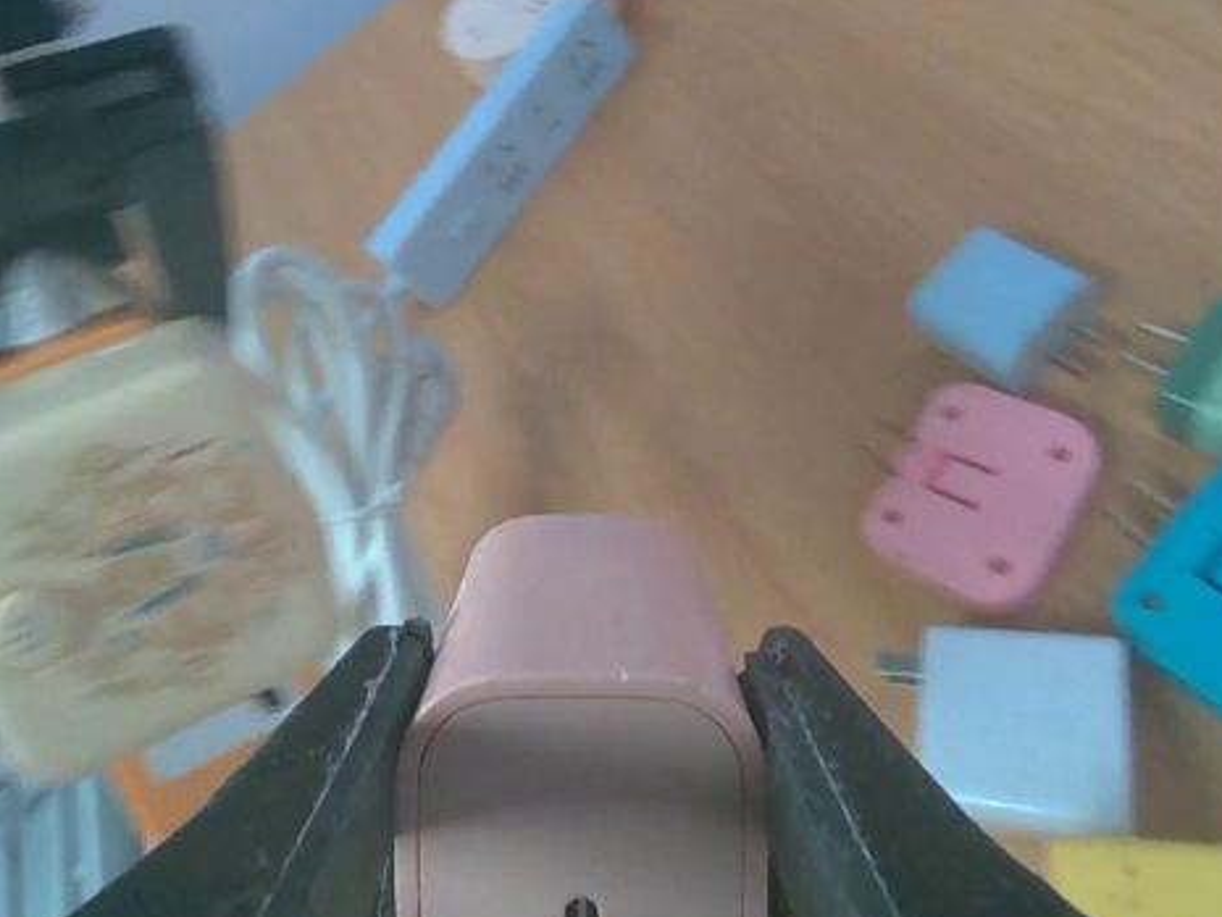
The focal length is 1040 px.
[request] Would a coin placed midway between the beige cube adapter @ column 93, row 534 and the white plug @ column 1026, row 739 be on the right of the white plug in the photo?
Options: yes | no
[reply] no
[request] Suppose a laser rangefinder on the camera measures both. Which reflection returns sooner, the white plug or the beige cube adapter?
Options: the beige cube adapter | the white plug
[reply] the beige cube adapter
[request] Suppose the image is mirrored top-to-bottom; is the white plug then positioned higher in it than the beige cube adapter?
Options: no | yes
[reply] yes
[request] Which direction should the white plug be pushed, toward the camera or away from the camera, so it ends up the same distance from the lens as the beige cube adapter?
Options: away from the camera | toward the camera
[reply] toward the camera
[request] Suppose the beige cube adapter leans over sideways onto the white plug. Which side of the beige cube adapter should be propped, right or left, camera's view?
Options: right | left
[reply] right
